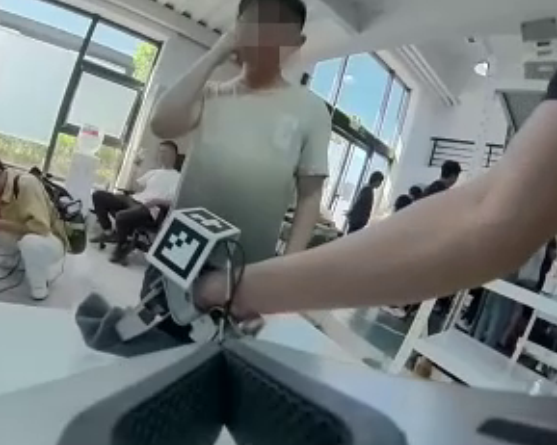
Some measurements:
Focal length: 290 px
The distance between the camera and the spot at pixel x=415, y=12 comes out to 1.94 meters.
The distance from the spot at pixel x=39, y=122 to the spot at pixel x=166, y=338 is 3.68 meters.
Between the spot at pixel x=39, y=122 and the spot at pixel x=195, y=336, the lens is nearest to the spot at pixel x=195, y=336.
The Euclidean distance from the spot at pixel x=89, y=56 to the spot at pixel x=195, y=336 measures 3.82 meters.
The estimated depth of the spot at pixel x=232, y=20 from the camera is 2.94 meters.
